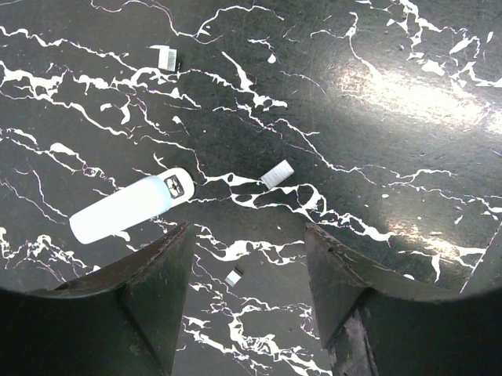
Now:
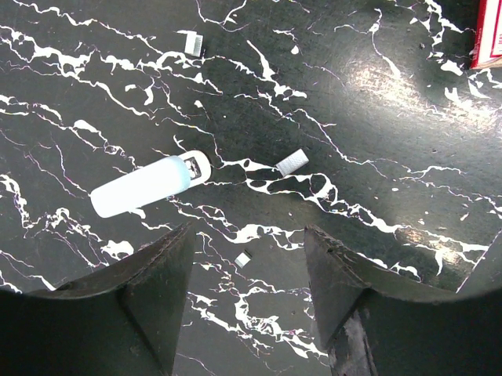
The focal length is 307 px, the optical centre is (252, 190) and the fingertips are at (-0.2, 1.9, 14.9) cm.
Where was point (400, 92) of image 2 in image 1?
[382, 96]
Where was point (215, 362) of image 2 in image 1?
out of view
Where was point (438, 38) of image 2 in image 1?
[417, 39]
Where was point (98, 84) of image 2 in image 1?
[72, 106]
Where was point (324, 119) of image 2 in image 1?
[307, 128]
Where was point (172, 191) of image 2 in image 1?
[155, 211]
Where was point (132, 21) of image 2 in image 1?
[103, 39]
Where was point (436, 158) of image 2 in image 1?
[425, 161]
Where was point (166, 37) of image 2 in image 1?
[139, 53]
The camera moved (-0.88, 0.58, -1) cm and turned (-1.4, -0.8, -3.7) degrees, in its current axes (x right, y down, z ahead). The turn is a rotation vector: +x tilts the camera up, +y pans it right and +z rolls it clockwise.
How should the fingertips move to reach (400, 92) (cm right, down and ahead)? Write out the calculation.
Match in image 1: (382, 96)
Lens distortion: small
With the camera's turn undone = (382, 96) rotated by (1.4, 0.8, 3.7) degrees = (394, 96)
Shift in x = 394 − 400 = -6 px, too small to triangulate
Depth by eye ≈ 22.3 cm
Right of the camera ≈ 10.9 cm
Down from the camera ≈ -7.2 cm
Offset = (right, down, depth) − fingertips = (10.9, -7.2, 22.3) − (-0.2, 1.9, 14.9) = (11.1, -9.1, 7.4) cm
If I closed now, would that point be between the fingertips? no
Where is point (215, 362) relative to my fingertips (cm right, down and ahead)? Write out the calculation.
Match in image 1: out of view, so can't triangulate
Depth by eye ≈ 31.9 cm
Right of the camera = (x − centre x) × depth / focal length = (215 − 252) × 31.9 / 307 = -3.8 cm
Down from the camera = (y − centre y) × depth / focal length = (362 − 190) × 31.9 / 307 = 17.9 cm
Offset = (right, down, depth) − fingertips = (-3.8, 17.9, 31.9) − (-0.2, 1.9, 14.9) = (-3.6, 16.0, 17.0) cm
If I closed now, would that point be between the fingertips? no
